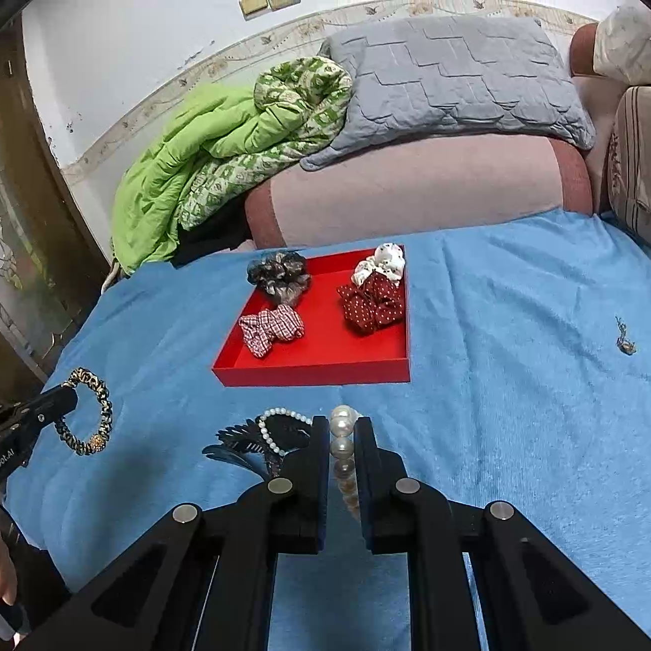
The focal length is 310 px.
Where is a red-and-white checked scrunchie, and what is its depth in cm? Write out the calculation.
Position in the image: (282, 324)
Endpoints: (244, 341), (297, 313)
Size in pixels = sqrt((297 - 244)**2 + (341 - 313)**2) = 60 px
Real size ~ 8.2 cm
Distance from the camera = focal length * real size / size in pixels = 310 * 8.2 / 60 = 42.4 cm
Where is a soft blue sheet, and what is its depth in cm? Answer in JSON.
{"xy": [524, 405], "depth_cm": 25.1}
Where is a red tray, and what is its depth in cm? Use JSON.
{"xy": [323, 322], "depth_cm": 41.8}
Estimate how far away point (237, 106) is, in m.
0.539
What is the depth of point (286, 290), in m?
0.450
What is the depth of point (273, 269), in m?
0.442
